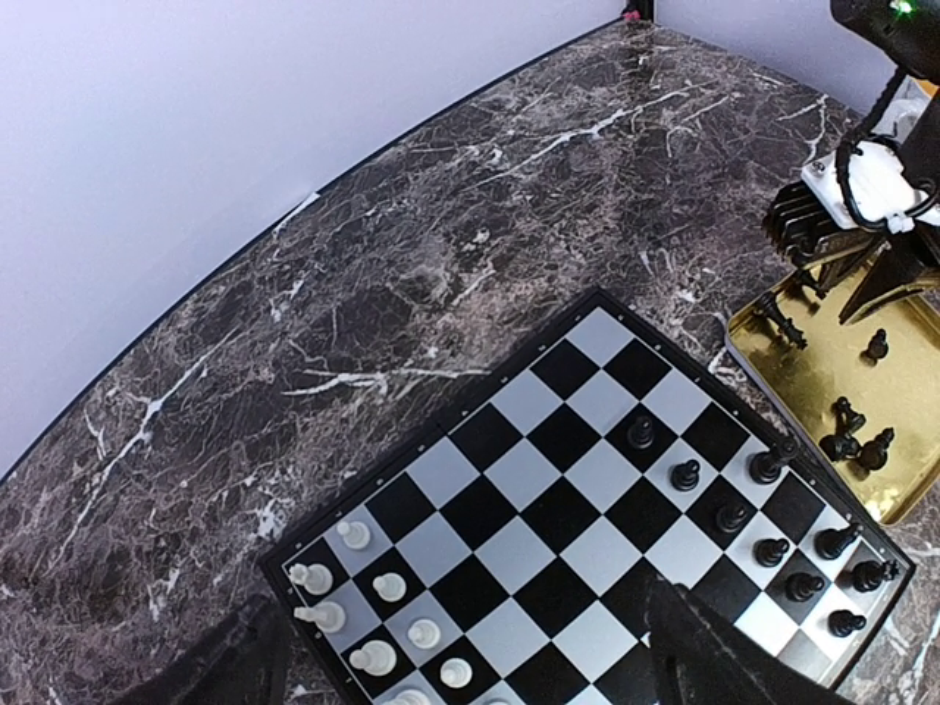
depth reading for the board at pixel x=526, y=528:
0.257 m
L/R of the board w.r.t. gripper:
right
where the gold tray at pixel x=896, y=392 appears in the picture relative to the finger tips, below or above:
above
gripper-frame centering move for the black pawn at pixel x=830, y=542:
right 0.198 m, then down 0.090 m
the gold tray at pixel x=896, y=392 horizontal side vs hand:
right
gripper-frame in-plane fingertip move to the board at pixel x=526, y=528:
right 0.033 m, then down 0.102 m
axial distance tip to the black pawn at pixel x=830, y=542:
0.086 m
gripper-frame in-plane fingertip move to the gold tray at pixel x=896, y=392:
right 0.298 m, then down 0.040 m
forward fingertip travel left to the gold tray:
0.160 m
